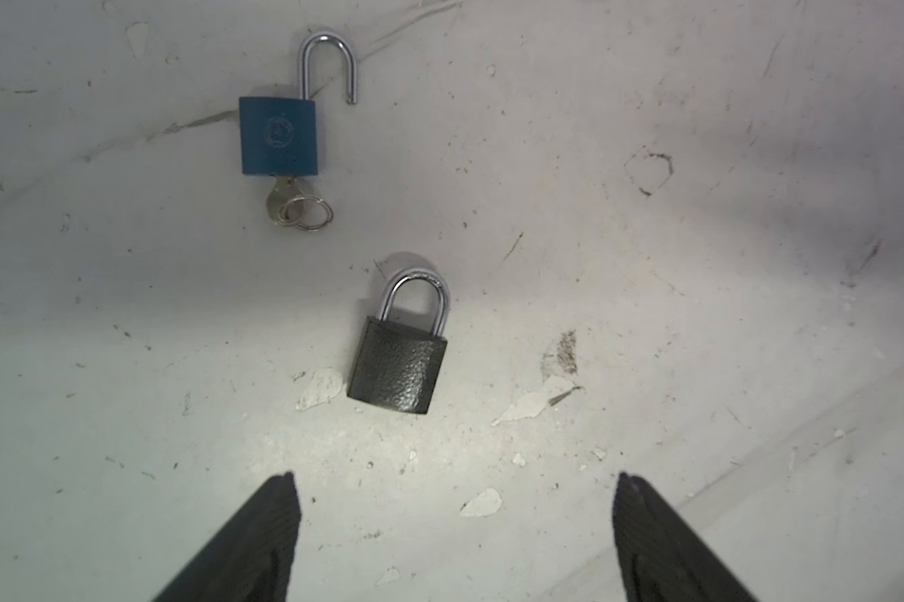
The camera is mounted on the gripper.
If someone blew on the small blue padlock at (x=278, y=122) from the side facing away from the middle of the photo, which way would it drift in the image, left or right?
A) right
B) left
A
Drag the small blue padlock at (x=278, y=122) horizontally toward the nearest side edge of the frame. Which of its sides is at the back, left or right?
A) right
B) left
A
